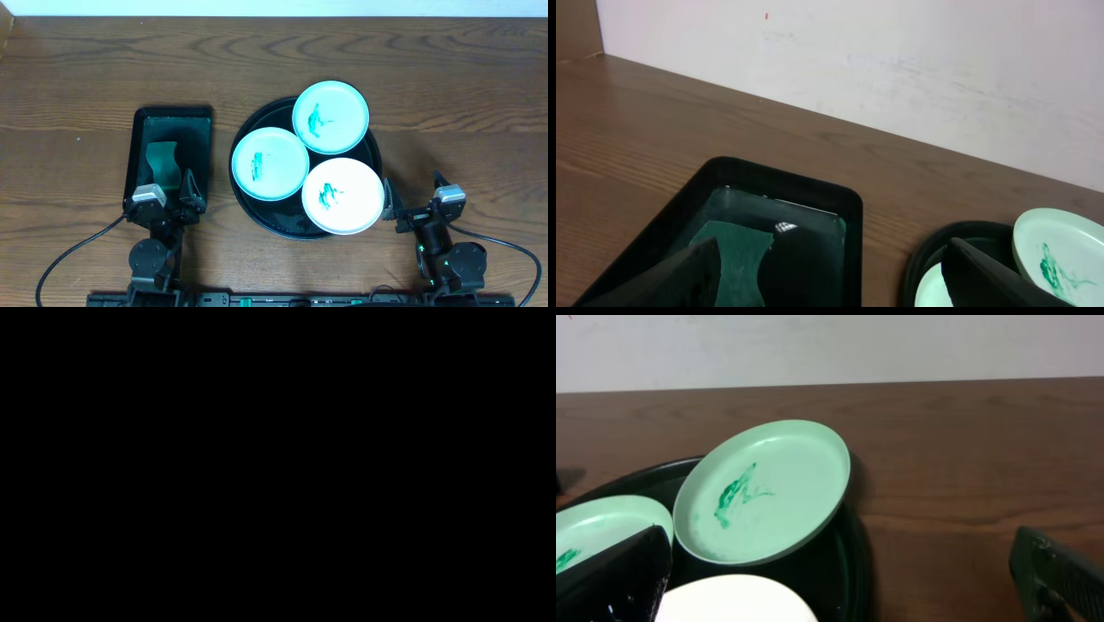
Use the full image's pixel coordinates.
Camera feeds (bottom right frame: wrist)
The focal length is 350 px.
**Question:** Test item: indicate whether the white plate near x=736, y=599 is located left or right of the gripper.
**Answer:** Left.

**Question:** Along the gripper's axis, how far is the white plate near x=736, y=599 ahead of the jaws?
**Answer:** 4.2 inches.

**Question:** Up or down, and how much, to bring the fingers in line with the white plate near x=736, y=599 in the wrist camera picture?
**Answer:** Down 5.9 inches.

